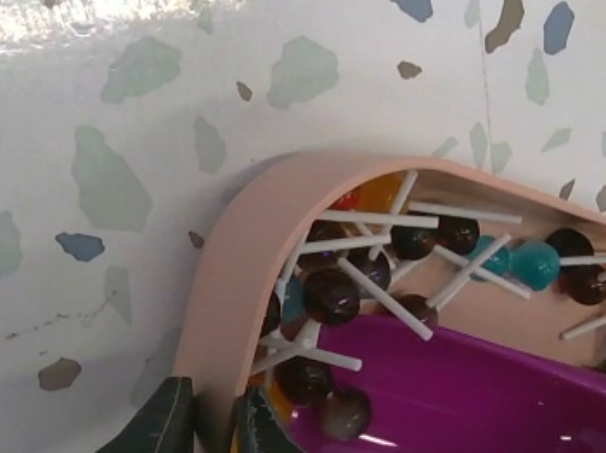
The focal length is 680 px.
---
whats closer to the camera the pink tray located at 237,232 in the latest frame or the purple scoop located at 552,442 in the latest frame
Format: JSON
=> {"estimate": "pink tray"}
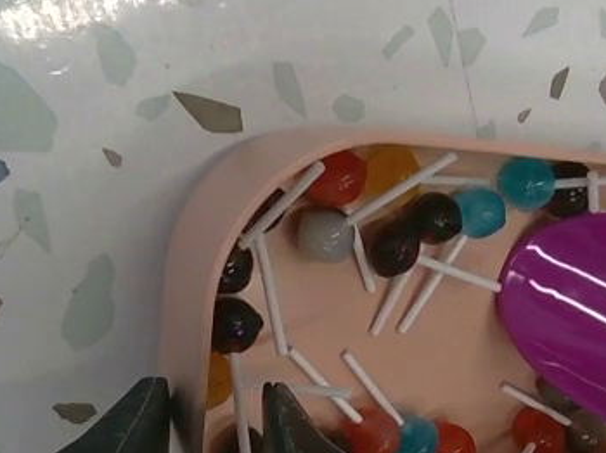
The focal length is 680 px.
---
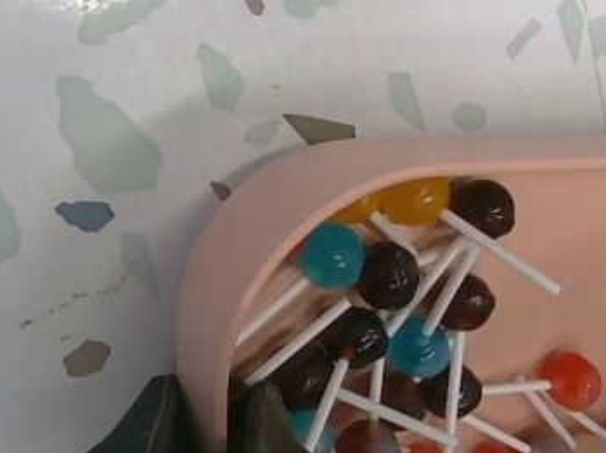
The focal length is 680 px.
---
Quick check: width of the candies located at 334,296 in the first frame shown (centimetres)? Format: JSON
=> {"estimate_cm": 1.5}
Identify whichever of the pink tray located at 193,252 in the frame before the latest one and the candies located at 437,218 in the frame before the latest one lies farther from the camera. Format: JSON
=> {"estimate": "candies"}
